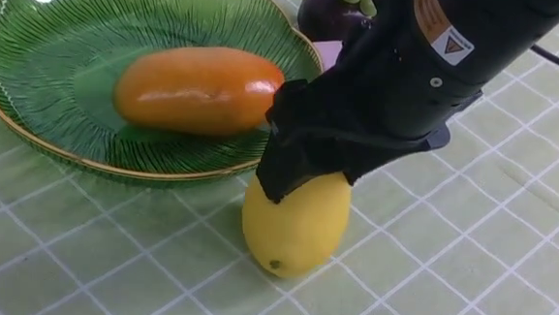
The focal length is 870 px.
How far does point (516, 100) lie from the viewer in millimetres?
761

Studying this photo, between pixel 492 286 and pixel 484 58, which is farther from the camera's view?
pixel 492 286

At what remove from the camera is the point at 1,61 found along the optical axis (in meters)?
0.618

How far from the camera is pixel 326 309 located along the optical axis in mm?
562

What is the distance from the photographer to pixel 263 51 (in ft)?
2.195

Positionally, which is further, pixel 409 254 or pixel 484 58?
pixel 409 254

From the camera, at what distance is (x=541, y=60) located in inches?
32.05

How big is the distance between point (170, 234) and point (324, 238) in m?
0.111

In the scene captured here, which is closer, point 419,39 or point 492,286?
point 419,39

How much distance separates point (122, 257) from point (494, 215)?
0.281 m

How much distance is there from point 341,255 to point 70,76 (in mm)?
245

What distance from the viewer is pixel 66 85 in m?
0.648

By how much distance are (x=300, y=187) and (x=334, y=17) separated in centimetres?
18.8

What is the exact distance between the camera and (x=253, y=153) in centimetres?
59.9

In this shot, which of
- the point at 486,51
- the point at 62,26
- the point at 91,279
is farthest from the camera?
the point at 62,26

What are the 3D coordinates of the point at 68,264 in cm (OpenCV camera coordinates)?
(-13.1, 6.6, 53.4)

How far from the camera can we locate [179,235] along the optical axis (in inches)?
22.65

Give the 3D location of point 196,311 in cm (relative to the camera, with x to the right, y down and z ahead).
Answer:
(-5.1, 9.5, 53.4)

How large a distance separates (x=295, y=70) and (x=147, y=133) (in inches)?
4.82

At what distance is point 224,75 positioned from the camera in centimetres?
57.5

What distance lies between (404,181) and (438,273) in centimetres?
8.3

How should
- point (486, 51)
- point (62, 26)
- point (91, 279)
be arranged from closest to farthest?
1. point (486, 51)
2. point (91, 279)
3. point (62, 26)

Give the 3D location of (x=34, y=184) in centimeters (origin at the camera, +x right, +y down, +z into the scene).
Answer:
(-16.3, 1.8, 57.4)
